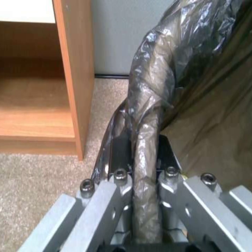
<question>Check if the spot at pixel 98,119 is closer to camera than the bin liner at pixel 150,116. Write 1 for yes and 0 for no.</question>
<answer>0</answer>
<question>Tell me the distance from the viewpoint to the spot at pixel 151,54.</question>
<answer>Roughly 12.2 cm.</answer>
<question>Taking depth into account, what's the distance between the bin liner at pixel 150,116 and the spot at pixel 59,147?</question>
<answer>It's about 41.6 cm.</answer>
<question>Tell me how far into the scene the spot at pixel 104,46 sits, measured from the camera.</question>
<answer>The depth is 64.3 cm.</answer>
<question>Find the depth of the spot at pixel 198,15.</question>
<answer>12.0 cm, roughly.</answer>
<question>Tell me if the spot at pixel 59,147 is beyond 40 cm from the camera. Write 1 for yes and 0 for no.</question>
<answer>1</answer>
